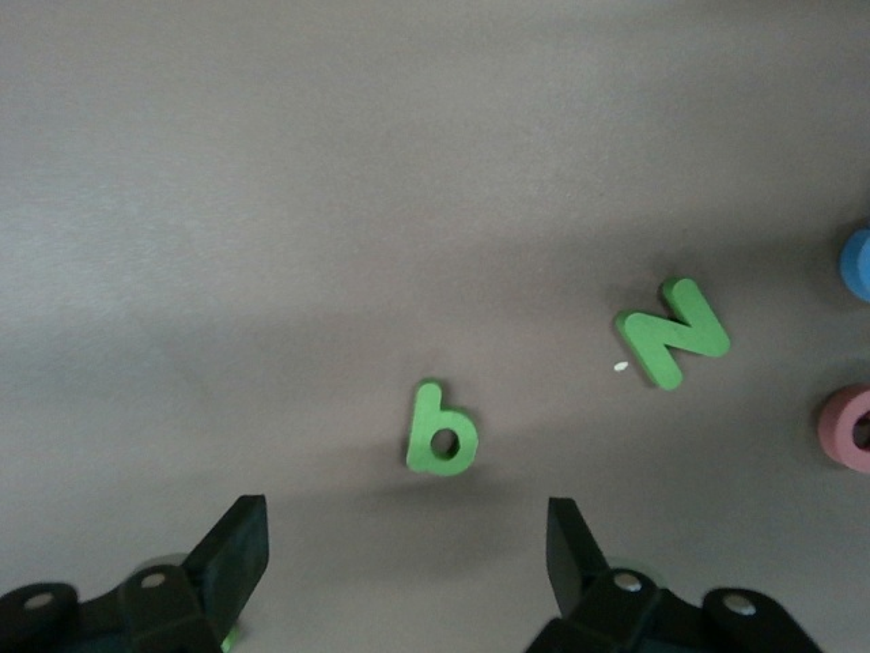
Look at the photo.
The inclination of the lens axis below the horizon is 82°.
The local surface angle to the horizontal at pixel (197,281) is 0°.
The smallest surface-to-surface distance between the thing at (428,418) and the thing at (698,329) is 6 cm.
